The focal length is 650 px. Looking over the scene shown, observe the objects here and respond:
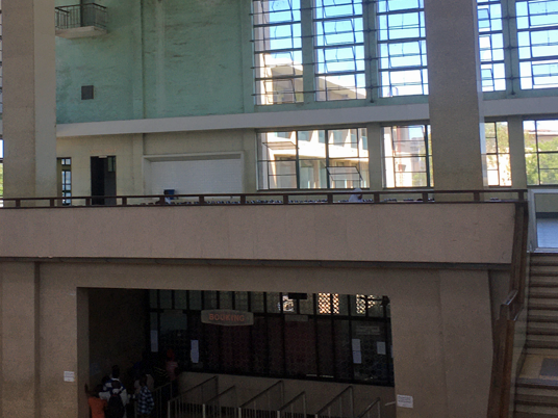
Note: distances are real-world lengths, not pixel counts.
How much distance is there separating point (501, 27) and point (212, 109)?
9.52m

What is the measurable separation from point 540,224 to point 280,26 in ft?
44.1

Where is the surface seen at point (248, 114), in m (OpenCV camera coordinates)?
(-1.01, -3.08, 21.14)

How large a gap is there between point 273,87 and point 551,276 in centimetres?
1434

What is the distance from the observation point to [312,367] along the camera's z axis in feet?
50.6

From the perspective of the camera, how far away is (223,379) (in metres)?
15.9

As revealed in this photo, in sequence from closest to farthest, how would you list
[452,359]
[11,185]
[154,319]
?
[452,359] → [11,185] → [154,319]

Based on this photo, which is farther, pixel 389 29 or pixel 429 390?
pixel 389 29

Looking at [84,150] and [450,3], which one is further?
[84,150]

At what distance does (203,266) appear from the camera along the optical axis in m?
11.6

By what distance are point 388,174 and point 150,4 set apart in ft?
34.2

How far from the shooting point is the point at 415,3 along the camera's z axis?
2082cm

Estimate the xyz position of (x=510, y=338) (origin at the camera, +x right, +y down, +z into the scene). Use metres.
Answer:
(2.36, 1.32, 6.99)

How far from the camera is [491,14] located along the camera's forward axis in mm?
20377

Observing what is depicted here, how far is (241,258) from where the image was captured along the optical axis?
11.1 meters

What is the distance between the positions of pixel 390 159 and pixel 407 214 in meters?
10.8

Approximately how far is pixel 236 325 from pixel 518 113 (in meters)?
10.3

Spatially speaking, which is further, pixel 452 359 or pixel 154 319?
pixel 154 319

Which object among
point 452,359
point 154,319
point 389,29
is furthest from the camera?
point 389,29

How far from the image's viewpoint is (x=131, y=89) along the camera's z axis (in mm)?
23275

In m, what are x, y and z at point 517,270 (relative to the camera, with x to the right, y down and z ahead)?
(3.02, 0.78, 8.64)

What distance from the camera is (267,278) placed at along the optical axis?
11315 millimetres

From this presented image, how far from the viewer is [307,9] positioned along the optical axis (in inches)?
854
